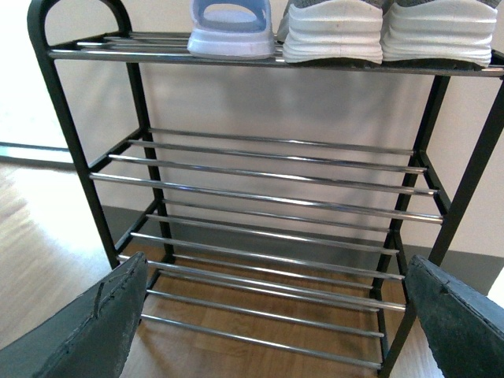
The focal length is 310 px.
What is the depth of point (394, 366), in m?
0.554
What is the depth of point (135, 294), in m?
0.088
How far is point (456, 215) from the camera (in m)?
0.353
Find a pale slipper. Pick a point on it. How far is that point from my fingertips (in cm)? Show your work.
Where the fingertips would meet: pixel (276, 263), depth ≈ 10.0 cm
Pale slipper: pixel (230, 27), depth ≈ 31.9 cm
Forward = object depth − fingertip depth = 31.9 − 10.0 = 21.9 cm
Right of the fingertips ≈ -3.0 cm
Down from the fingertips ≈ -19.2 cm
Distance = √(forward² + right² + down²) = √(21.9² + (-3.0)² + (-19.2)²) = 29.3 cm
